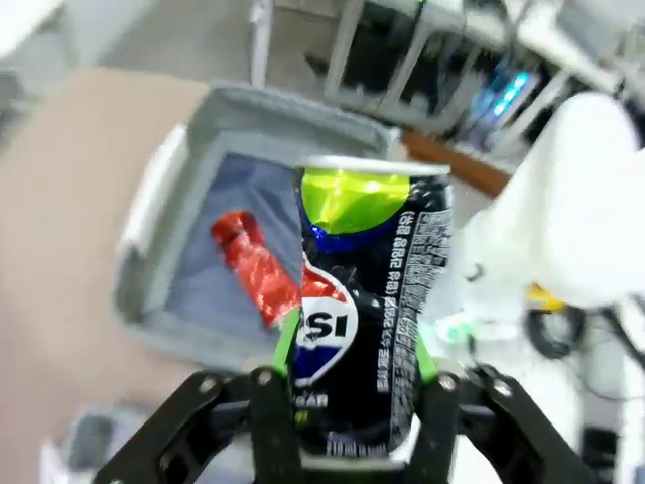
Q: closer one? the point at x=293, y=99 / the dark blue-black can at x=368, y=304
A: The dark blue-black can at x=368, y=304 is the nearer one.
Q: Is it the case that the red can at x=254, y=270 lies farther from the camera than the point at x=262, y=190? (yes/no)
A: No
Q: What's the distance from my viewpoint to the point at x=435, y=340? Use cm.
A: Its depth is about 54.7 cm.
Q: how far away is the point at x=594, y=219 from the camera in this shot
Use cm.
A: Close to 22.3 cm.
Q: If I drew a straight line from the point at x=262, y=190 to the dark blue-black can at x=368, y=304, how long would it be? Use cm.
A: Best guess: 36.3 cm.
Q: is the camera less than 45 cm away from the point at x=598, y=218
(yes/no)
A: Yes
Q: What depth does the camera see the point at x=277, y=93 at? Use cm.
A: The point at x=277, y=93 sits about 39.1 cm away.
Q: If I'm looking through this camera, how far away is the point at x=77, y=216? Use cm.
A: Around 38.9 cm.
